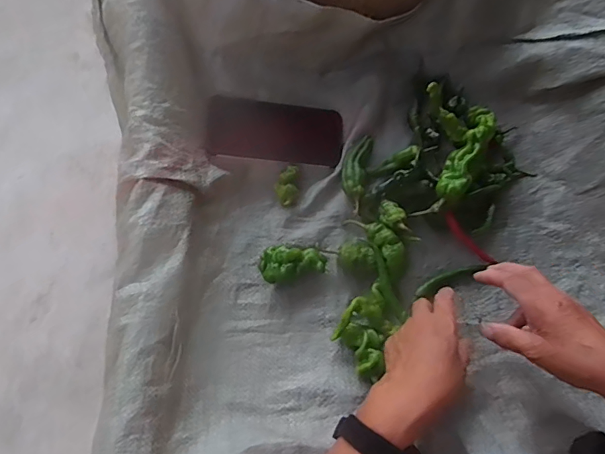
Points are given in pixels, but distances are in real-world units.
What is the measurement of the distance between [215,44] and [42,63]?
102.3 centimetres

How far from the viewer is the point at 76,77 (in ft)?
4.24

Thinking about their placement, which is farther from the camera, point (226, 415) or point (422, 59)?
point (422, 59)

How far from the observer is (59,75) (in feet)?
4.28

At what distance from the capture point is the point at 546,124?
1.960 feet

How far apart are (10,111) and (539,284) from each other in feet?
4.39

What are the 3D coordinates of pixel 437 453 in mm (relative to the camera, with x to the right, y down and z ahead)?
(129, 217, 451)

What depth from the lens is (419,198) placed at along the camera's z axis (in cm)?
56.4

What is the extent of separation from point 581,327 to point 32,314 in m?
1.01

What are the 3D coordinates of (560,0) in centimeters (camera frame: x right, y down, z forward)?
(31.7, -27.9, 58.0)

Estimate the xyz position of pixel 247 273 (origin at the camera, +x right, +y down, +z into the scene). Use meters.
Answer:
(-0.065, 0.055, 0.555)

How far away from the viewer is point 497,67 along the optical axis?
2.032 feet

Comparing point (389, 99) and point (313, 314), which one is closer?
point (313, 314)

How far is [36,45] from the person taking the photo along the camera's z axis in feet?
4.62

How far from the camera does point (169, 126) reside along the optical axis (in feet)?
1.75

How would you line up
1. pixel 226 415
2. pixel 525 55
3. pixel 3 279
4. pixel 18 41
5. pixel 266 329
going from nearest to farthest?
pixel 226 415
pixel 266 329
pixel 525 55
pixel 3 279
pixel 18 41

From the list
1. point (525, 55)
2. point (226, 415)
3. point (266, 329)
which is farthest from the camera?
point (525, 55)

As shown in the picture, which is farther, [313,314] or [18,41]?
[18,41]

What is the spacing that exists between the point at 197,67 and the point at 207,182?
5.91 inches

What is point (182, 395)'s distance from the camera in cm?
47.1

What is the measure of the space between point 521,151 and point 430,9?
0.716ft

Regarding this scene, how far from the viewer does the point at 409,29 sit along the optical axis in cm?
61.5

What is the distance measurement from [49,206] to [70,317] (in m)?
0.30
